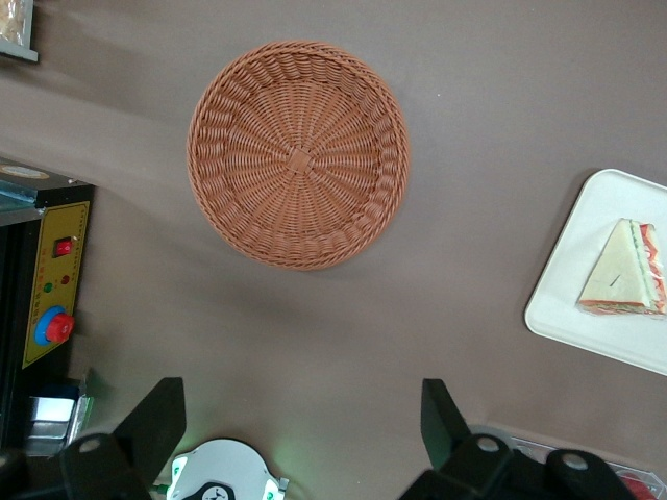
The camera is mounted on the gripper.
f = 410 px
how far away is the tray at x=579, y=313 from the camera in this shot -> About 25 in.
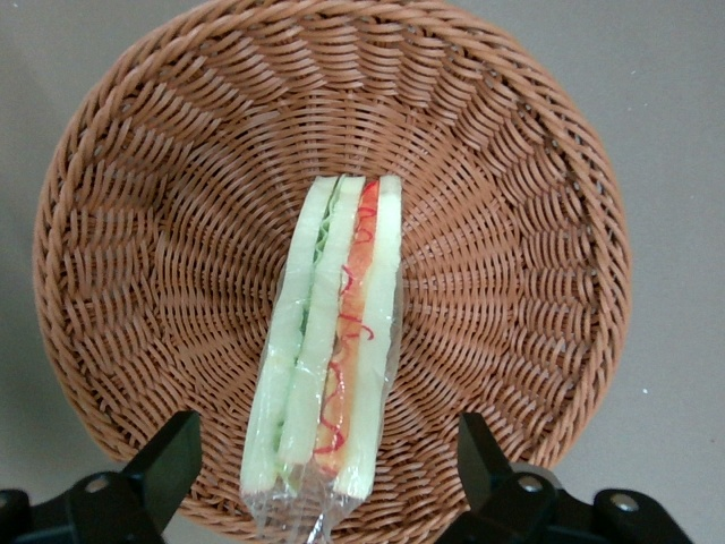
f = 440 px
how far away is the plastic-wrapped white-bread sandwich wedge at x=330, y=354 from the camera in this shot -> About 7 in.
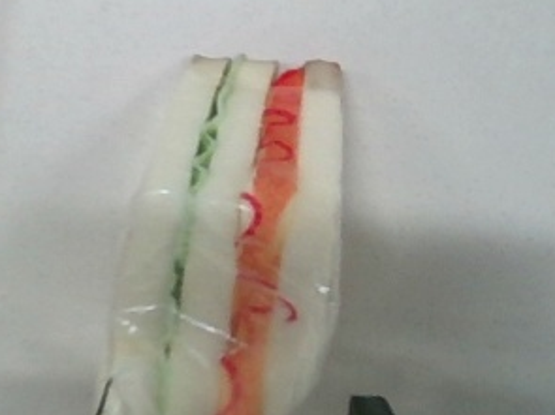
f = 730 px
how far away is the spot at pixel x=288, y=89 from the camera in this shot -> About 8 in.
